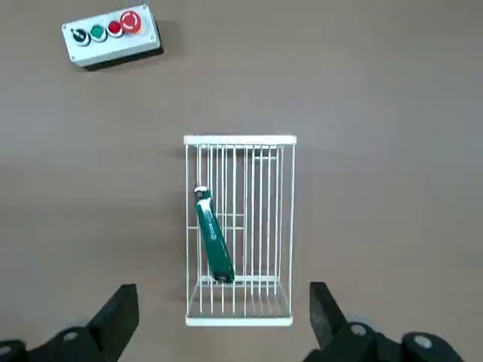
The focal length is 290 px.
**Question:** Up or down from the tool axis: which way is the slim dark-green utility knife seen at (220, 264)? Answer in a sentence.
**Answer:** To aim directly at the slim dark-green utility knife seen at (220, 264), the end effector must shift, in its own frame, down.

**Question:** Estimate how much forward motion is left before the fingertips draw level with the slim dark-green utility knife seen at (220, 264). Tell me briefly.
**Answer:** About 30.6 centimetres.

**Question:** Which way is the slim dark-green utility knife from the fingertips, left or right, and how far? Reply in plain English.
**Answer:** 2.8 centimetres left to line up with the slim dark-green utility knife.

